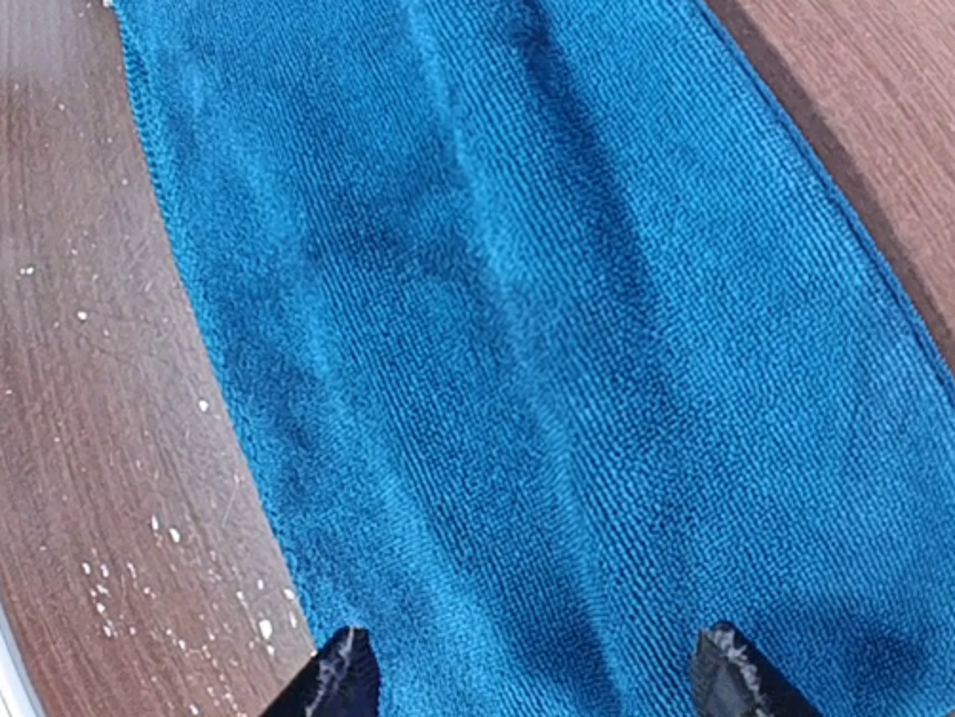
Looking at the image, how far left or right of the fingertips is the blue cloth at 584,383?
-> 0.8 centimeters right
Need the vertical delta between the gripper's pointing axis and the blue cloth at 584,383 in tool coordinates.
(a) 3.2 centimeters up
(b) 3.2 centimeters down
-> (a) 3.2 centimeters up
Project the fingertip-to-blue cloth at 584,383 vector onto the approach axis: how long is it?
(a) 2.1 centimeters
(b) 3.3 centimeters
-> (b) 3.3 centimeters
